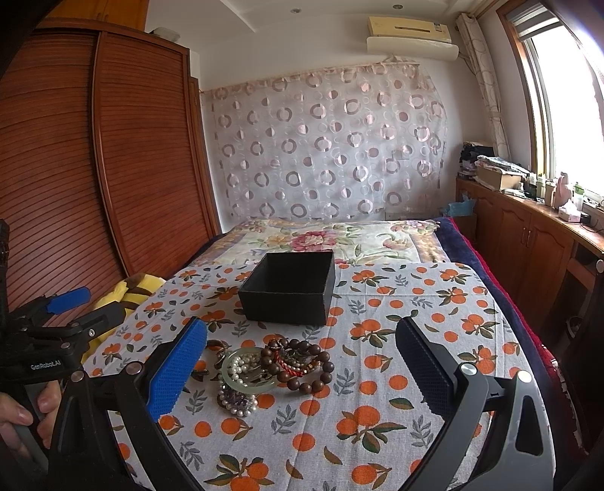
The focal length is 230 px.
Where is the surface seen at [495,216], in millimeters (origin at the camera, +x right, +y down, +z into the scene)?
(1385, -276, 1213)

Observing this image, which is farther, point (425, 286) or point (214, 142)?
point (214, 142)

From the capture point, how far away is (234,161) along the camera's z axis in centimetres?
217.1

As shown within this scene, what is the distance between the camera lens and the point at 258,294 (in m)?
0.317

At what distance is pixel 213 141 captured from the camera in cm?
210.5

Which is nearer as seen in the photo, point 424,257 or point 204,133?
point 424,257

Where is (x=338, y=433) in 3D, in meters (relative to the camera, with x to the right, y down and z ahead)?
(0.035, 0.170, 0.172)

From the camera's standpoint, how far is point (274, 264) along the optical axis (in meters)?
0.430

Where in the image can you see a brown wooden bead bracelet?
(302, 365)

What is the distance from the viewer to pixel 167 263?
107.3cm

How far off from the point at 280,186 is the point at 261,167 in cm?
26.7

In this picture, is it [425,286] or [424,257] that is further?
[424,257]

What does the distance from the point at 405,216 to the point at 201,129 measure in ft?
7.303

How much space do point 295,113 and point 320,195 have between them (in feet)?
2.737

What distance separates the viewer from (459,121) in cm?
153.7

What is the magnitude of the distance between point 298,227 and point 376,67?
1.662m

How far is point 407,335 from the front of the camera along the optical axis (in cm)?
9.4

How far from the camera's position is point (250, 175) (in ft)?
7.245
